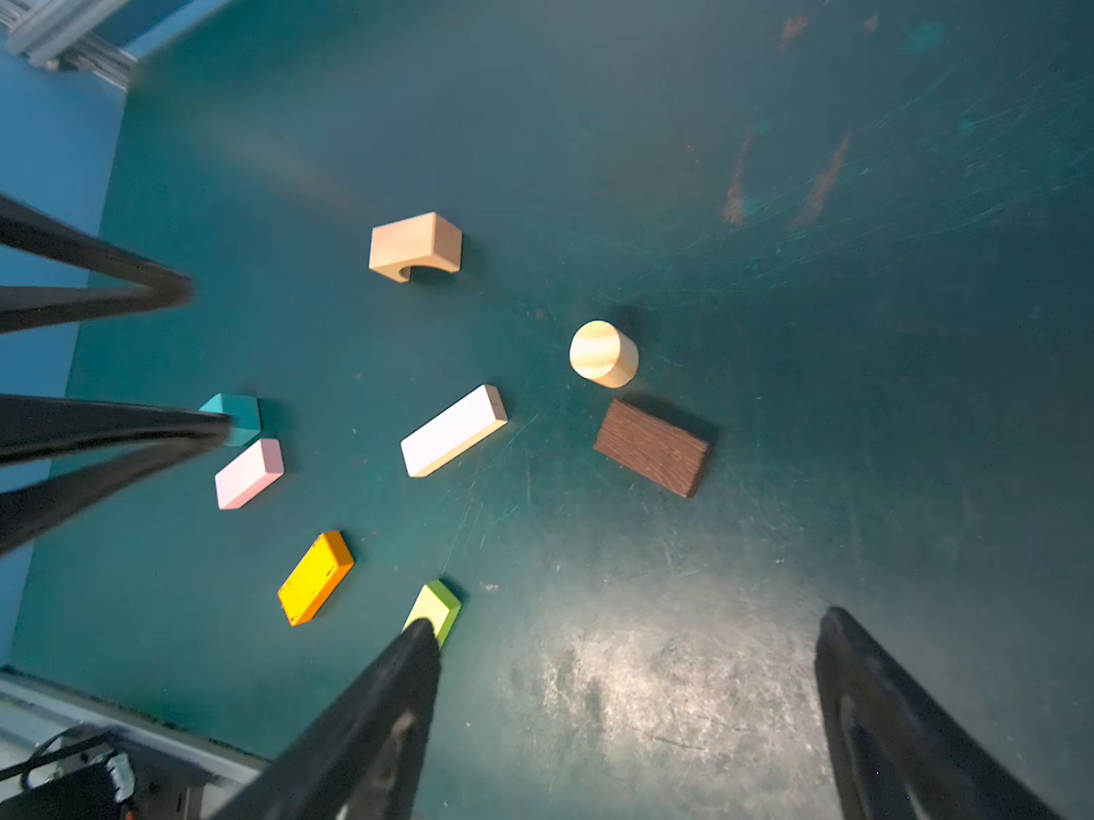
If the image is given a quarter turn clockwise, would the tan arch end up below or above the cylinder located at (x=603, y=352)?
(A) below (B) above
(B) above
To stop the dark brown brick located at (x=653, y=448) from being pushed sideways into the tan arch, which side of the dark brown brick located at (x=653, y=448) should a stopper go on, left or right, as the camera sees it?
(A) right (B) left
(B) left
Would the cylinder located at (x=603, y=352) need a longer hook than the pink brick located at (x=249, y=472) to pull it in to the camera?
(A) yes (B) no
(B) no
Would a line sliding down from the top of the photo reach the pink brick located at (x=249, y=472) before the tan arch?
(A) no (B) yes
(A) no
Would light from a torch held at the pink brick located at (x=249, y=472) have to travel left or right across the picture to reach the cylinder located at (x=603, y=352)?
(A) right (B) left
(A) right
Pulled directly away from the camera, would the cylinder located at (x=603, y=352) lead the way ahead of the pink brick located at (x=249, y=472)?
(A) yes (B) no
(B) no
